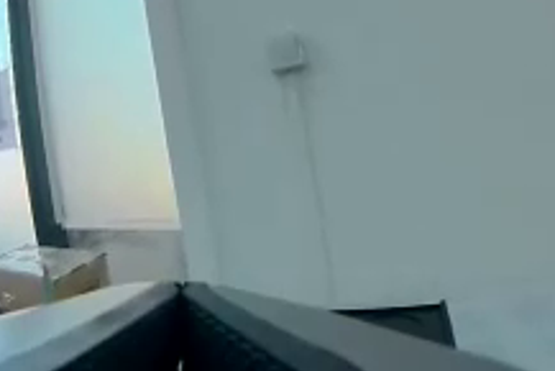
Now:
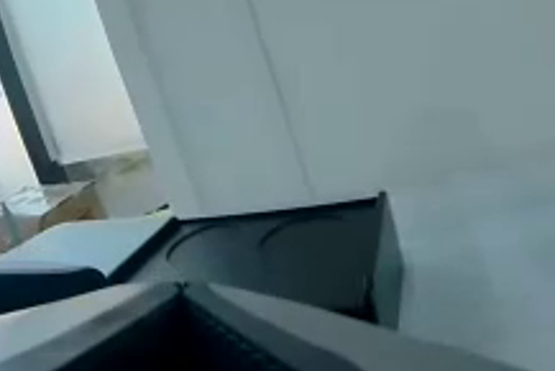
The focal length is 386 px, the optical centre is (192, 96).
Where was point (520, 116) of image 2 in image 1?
[519, 244]
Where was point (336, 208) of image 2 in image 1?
[405, 309]
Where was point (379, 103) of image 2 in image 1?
[406, 223]
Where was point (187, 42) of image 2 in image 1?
[242, 145]
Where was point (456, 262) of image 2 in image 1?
[487, 353]
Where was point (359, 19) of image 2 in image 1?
[399, 151]
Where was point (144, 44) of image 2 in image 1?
[199, 139]
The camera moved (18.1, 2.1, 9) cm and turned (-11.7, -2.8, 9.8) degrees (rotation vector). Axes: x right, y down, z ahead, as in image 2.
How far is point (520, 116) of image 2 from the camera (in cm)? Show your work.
Match in image 1: (519, 244)
Lens distortion: too large to triangulate
Estimated depth ≈ 55.3 cm
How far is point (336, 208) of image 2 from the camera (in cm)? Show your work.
Match in image 1: (405, 309)
Lens distortion: too large to triangulate
Estimated depth ≈ 34.0 cm
